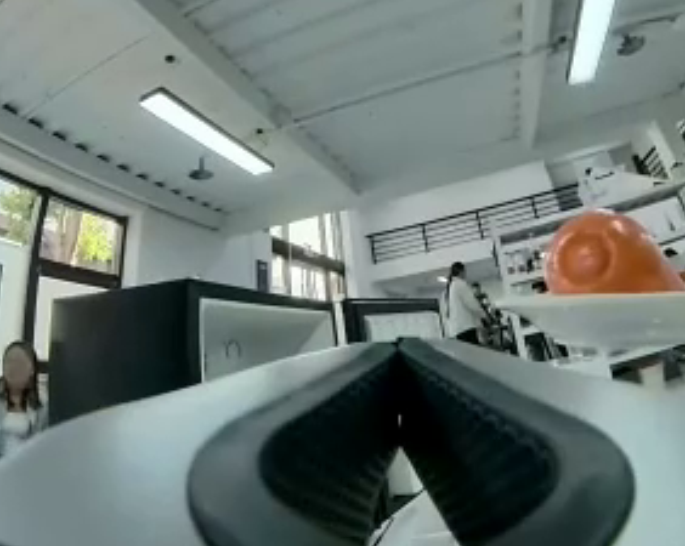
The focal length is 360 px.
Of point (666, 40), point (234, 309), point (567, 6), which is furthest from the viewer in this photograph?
point (666, 40)

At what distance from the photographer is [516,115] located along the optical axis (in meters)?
2.74

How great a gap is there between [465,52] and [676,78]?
2.32m

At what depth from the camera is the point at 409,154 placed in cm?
330.1

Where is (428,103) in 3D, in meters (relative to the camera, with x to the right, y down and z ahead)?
(0.646, -1.270, 2.500)

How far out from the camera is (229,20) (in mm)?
1608

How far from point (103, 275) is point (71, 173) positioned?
3.474ft

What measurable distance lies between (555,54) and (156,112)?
260.8 centimetres

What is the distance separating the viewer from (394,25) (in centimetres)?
171.2

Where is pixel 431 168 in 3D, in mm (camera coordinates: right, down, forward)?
(893, -1034, 3514)

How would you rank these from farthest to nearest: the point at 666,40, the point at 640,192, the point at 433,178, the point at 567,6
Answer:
the point at 433,178, the point at 640,192, the point at 666,40, the point at 567,6

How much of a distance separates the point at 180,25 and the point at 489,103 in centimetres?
228.7

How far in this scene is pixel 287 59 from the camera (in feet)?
6.38

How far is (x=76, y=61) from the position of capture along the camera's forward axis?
174.8cm

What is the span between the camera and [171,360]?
0.40 metres

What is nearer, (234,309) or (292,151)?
(234,309)

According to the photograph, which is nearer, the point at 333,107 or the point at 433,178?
the point at 333,107

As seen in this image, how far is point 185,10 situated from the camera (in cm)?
150.3

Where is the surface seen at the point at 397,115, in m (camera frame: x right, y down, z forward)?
(0.416, -1.219, 2.640)

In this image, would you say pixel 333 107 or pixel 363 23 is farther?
pixel 333 107

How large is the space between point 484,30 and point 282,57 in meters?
1.26

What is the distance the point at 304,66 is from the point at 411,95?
839mm

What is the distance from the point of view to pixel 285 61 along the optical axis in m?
1.97
